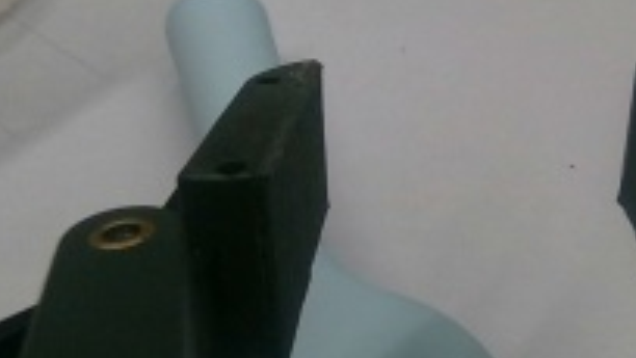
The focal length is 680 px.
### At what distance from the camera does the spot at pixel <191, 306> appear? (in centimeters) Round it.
7 cm

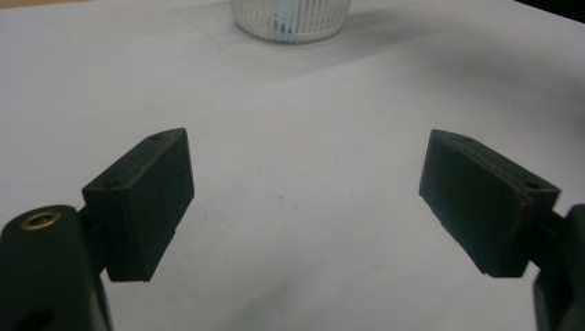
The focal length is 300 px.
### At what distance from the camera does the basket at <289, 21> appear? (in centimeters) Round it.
28 cm

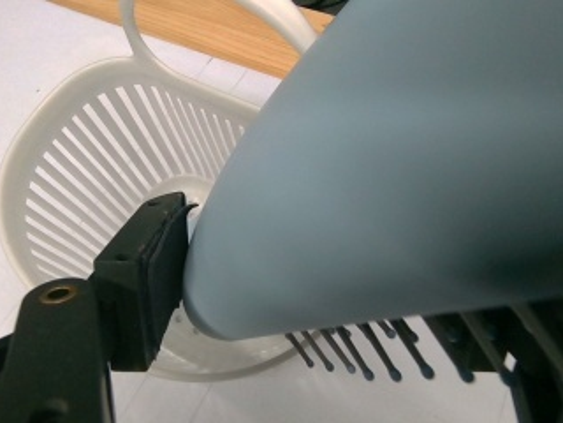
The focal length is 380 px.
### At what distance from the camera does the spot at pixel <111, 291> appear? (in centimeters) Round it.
7 cm

